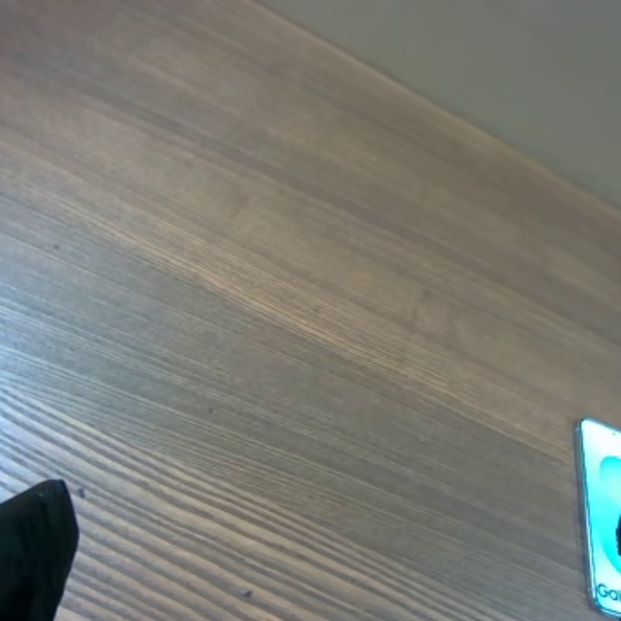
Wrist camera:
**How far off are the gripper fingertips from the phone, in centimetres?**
42.2

